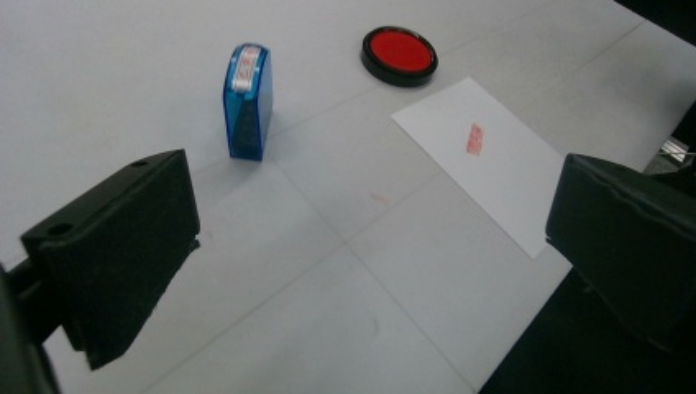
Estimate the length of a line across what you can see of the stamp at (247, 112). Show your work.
Real size ≈ 7.0 cm
Endpoints: (247, 43), (247, 160)
Apparent size = 160 - 43 = 117 px
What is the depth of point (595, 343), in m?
0.222
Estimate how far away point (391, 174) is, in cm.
24.9
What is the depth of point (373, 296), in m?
0.199
